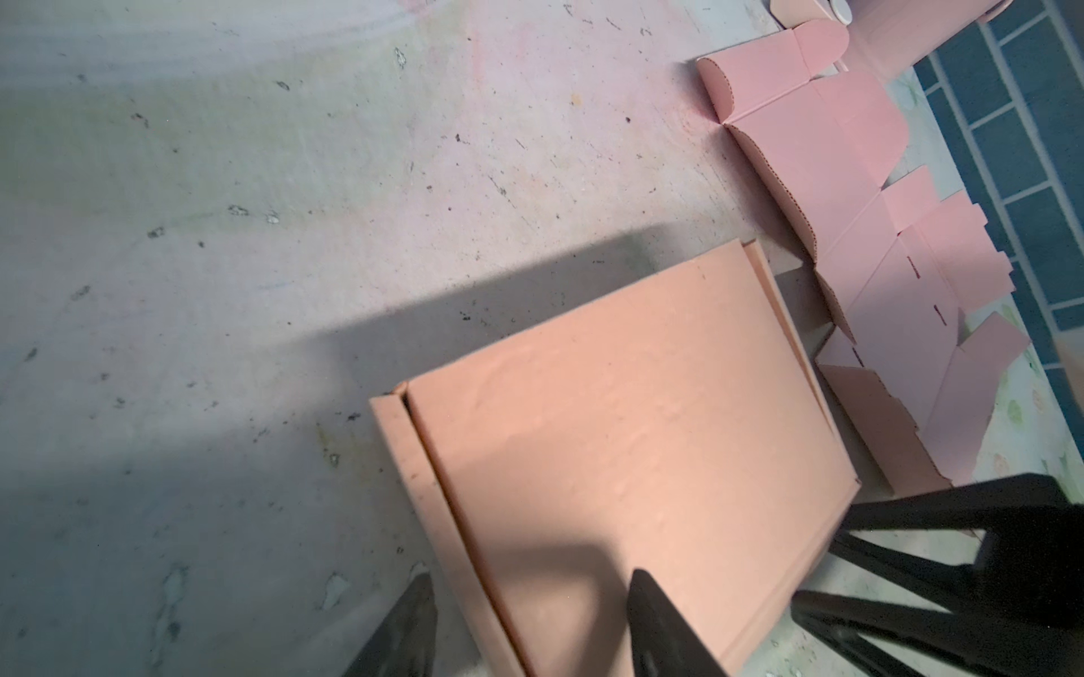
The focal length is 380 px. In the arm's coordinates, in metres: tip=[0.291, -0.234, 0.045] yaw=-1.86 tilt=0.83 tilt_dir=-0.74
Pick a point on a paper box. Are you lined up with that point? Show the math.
Paper box: pixel (630, 438)
Where the gripper would land if lowered vertically: (524, 590)
Error right in the image ≈ 0.031 m
Error up in the image ≈ 0.035 m
Image right, in the arm's axes = (cos(yaw), sin(yaw)) = (cos(-1.86), sin(-1.86)) = (-0.285, -0.958)
Image up, in the arm's axes = (-sin(yaw), cos(yaw)) = (0.958, -0.285)
Move = error right · image right + error up · image up = 0.031 · (-0.285, -0.958) + 0.035 · (0.958, -0.285) = (0.025, -0.040) m
New position = tip + move = (0.291, -0.234) + (0.025, -0.040) = (0.316, -0.274) m
Distance to move = √(0.025² + (-0.040)²) = 0.047 m
Lined up (within 0.02 m)? 0.047 ≥ 0.02, so no
